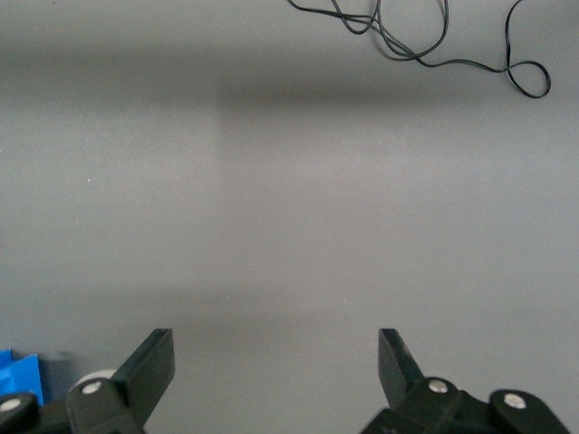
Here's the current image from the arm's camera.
Prompt: For this image, determine the depth of point [29, 318]. In cm, please. Leave out the unit.
Response: 57.6

Prompt: depth check: point [381, 353] beyond point [397, 322]?
Response: nope

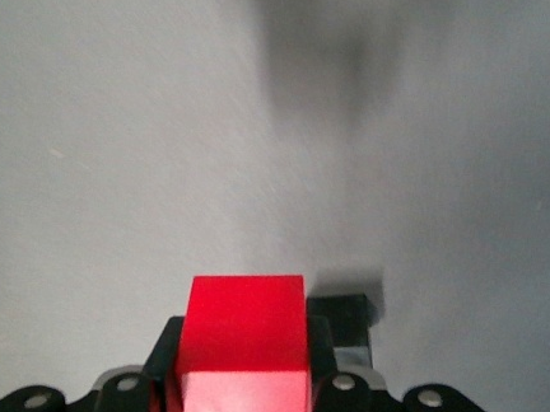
Prompt: For this image, determine the depth of point [237, 244]. In cm, please. Leave out the unit.
Response: 25.8

Prompt: depth check: point [260, 85] beyond point [525, 253]?
Response: nope

